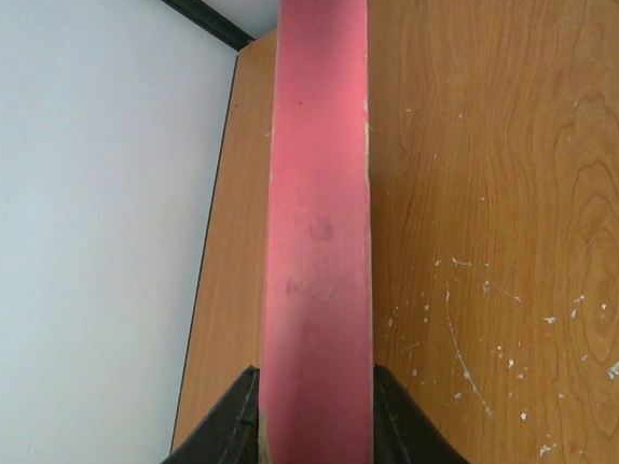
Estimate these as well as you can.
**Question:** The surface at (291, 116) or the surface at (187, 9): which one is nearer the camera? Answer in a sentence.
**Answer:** The surface at (291, 116) is nearer.

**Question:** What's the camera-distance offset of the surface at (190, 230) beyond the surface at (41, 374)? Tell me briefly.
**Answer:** Roughly 182 millimetres.

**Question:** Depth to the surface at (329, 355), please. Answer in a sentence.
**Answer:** That's 74 millimetres.

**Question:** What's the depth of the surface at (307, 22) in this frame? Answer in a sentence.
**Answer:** The depth is 91 millimetres.

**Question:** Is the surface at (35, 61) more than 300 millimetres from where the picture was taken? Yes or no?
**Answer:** Yes

